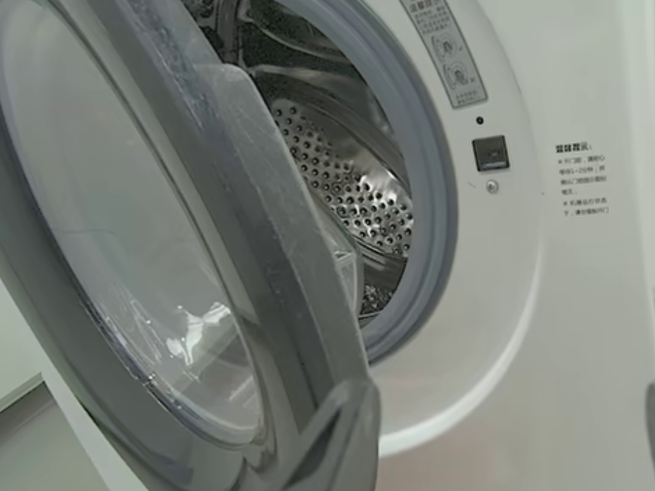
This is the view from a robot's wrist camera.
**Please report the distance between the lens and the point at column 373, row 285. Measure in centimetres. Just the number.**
56.6

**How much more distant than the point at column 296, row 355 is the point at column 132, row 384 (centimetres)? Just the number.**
24.1

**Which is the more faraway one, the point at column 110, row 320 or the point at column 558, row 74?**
point at column 110, row 320

